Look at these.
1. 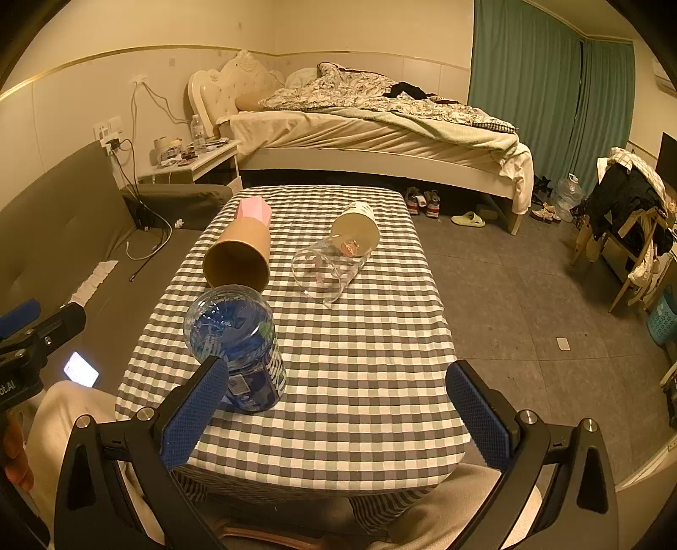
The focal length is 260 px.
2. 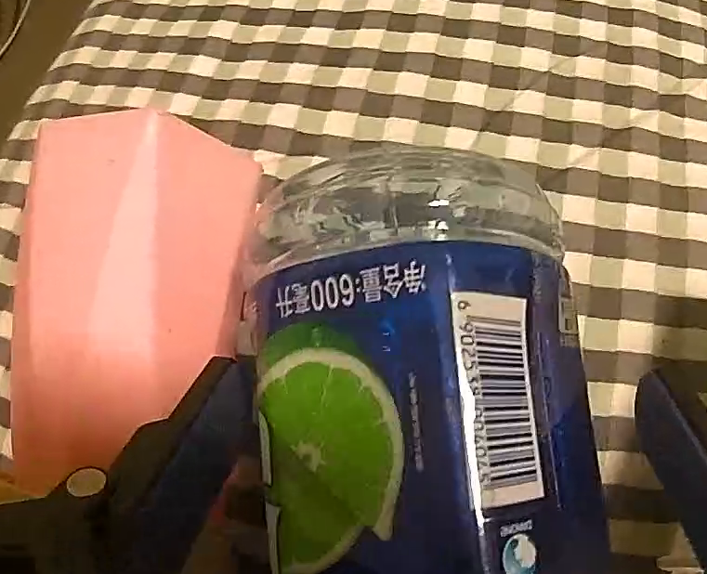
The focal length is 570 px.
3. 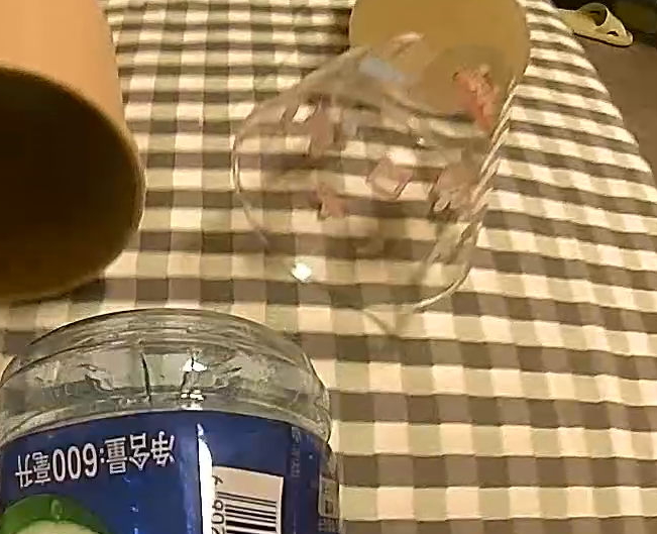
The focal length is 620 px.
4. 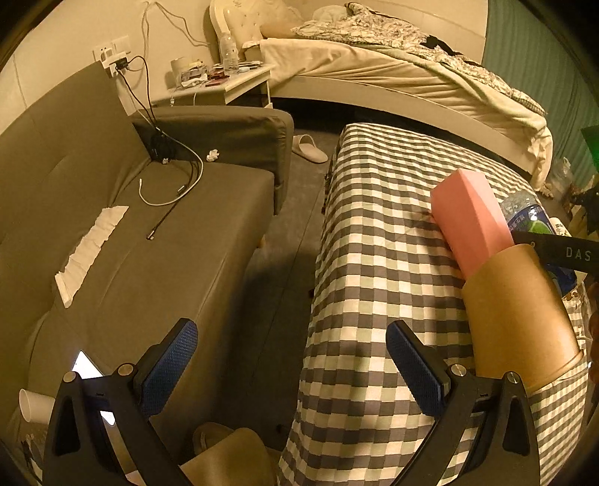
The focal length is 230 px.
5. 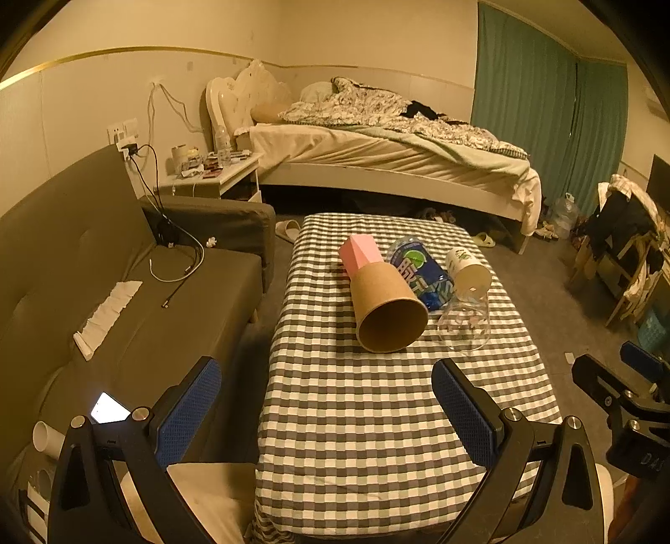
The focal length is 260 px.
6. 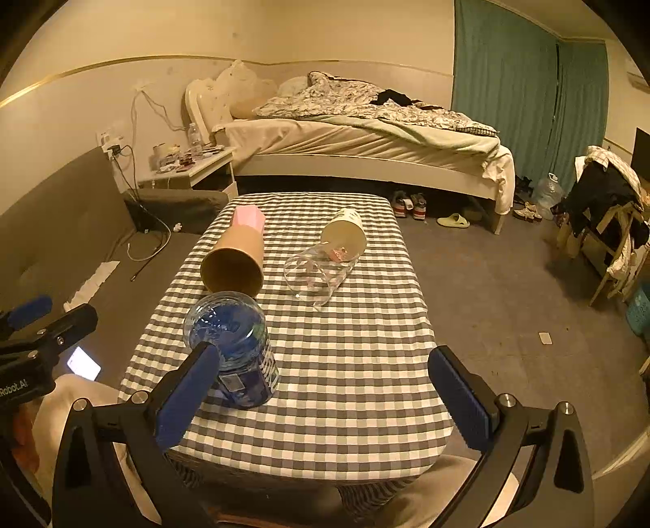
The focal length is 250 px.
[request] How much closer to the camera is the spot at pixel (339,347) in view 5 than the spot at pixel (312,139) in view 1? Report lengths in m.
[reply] 0.988 m
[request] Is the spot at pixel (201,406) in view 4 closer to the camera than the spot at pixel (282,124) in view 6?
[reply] yes
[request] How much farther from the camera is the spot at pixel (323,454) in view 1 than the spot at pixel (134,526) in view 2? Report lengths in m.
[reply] 0.122 m
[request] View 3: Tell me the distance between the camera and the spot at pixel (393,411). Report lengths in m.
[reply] 0.177 m
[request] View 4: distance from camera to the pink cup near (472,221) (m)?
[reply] 0.131 m
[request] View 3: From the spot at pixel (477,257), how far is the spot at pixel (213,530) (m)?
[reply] 0.157 m
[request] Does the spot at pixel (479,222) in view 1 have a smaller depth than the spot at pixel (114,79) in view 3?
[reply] no
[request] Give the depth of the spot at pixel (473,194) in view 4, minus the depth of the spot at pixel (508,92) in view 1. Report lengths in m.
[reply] -1.715 m
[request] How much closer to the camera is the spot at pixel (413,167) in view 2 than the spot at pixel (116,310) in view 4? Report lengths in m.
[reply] 0.256 m
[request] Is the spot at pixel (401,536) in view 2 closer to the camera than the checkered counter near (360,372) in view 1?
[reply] yes
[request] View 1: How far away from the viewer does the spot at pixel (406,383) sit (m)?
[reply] 0.247 m
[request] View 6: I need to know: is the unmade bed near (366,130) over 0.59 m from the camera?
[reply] yes
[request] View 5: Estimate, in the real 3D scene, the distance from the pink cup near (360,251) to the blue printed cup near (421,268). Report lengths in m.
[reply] 0.092 m
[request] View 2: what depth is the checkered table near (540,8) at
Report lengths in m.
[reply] 0.187 m
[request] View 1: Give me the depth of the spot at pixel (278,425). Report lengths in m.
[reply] 0.213 m
